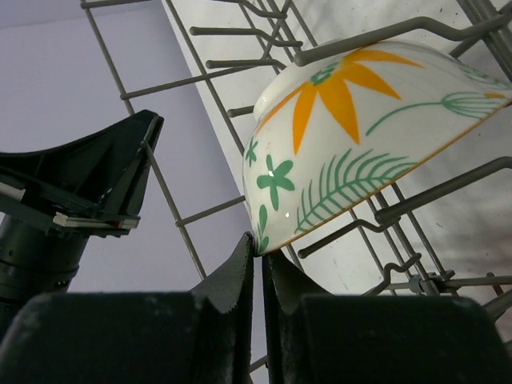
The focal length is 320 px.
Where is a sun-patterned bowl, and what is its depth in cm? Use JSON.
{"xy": [347, 126], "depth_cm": 9.9}
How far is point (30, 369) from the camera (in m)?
0.029
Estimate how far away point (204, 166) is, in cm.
64.8
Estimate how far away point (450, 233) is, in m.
0.222
